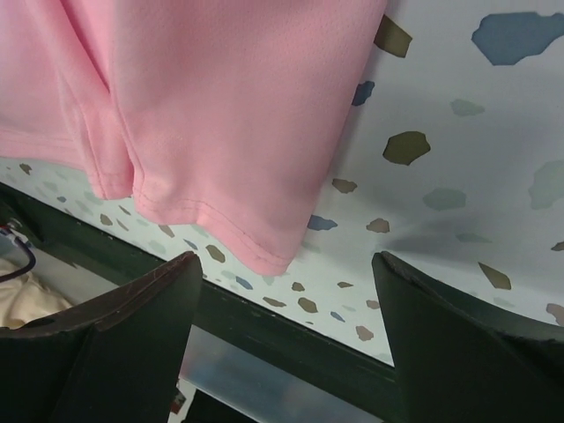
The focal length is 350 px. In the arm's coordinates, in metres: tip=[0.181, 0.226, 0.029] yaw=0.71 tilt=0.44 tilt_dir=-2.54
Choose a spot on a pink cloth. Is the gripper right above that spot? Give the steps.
Pink cloth: pixel (204, 107)
Going straight down, the gripper lands at: (301, 231)
Error right in the image ~ -0.043 m
Error up in the image ~ 0.051 m
Image right, in the arm's axes = (cos(yaw), sin(yaw)) = (cos(0.71), sin(0.71)) = (0.758, 0.652)
Image up, in the arm's axes = (-sin(yaw), cos(yaw)) = (-0.652, 0.758)
Move = error right * image right + error up * image up = -0.043 * (0.758, 0.652) + 0.051 * (-0.652, 0.758) = (-0.066, 0.011) m
New position = tip + move = (0.181, 0.226) + (-0.066, 0.011) = (0.115, 0.237) m
Length of the move = sqrt((-0.066)**2 + 0.011**2) = 0.067 m
Lined up (within 0.02 m)? 0.067 >= 0.02, so no
